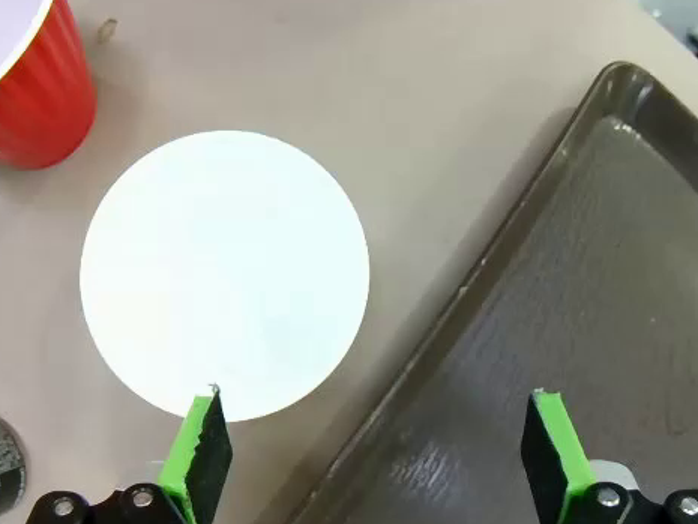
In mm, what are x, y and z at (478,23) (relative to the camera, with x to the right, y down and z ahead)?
(74, -137, 286)

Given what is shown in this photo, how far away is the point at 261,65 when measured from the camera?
269mm

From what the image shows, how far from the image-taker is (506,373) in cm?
25.1

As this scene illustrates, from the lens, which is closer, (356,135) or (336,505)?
(336,505)

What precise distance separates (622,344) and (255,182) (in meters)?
0.202

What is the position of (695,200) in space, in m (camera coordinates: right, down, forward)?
(0.208, -0.036, 0.279)

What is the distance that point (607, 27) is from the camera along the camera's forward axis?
29.6 cm

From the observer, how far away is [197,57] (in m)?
0.266

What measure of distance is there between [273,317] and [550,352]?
14.2 cm

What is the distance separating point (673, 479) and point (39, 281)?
354mm

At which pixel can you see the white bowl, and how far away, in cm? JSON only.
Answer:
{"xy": [222, 274], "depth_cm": 19.8}

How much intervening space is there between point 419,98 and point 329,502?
0.673 ft

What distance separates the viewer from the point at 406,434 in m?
0.242

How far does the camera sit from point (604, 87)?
0.861ft

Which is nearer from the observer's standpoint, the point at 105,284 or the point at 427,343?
the point at 105,284

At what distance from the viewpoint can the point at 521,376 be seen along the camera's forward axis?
0.826 feet

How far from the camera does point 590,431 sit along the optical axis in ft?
0.821

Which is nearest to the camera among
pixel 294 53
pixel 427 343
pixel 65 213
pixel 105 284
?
pixel 105 284
